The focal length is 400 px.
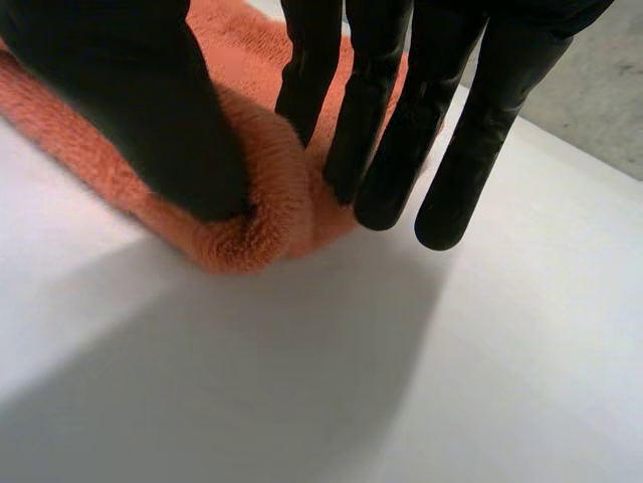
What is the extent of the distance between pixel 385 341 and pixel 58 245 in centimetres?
9.8

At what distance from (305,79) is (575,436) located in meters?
0.152

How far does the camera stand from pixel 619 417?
0.464 feet

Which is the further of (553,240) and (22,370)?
(553,240)

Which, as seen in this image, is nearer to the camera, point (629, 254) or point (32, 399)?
point (32, 399)

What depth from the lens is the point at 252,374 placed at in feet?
0.324

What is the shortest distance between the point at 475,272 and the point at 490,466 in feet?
0.282

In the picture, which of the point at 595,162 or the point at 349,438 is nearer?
the point at 349,438

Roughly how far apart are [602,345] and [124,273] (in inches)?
7.60

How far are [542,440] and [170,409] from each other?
0.109 m

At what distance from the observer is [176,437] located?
0.272ft

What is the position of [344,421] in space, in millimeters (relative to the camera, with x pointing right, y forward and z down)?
(7, 99, 46)

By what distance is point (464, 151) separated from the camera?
4.60 inches

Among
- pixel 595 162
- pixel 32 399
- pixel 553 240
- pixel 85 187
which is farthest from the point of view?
pixel 595 162

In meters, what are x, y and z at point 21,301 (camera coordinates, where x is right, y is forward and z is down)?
(-0.070, 0.092, 0.015)

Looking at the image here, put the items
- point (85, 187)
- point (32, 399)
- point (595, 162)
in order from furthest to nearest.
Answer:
point (595, 162)
point (85, 187)
point (32, 399)

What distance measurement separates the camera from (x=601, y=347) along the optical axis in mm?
171

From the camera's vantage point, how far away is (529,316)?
167mm

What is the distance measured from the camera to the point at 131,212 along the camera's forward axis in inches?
4.78

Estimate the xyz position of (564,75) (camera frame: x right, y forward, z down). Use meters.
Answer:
(0.337, 0.537, -0.222)

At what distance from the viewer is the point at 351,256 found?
0.149m

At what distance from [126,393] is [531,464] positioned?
0.110 meters

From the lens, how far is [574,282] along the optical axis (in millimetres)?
207
